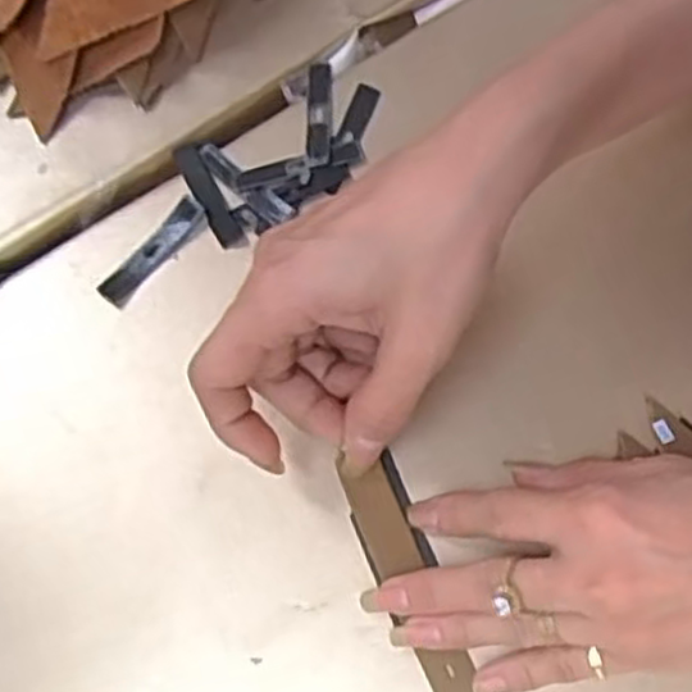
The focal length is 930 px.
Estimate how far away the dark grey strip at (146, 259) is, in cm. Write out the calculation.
Edge pixels: (200, 207), (108, 304)
True size ~ 5.3 cm
Size in pixels = sqrt((200 - 108)**2 + (304 - 207)**2) = 134 px
Depth = focal length * true size / size in pixels = 930 * 5.3 / 134 = 36.8 cm
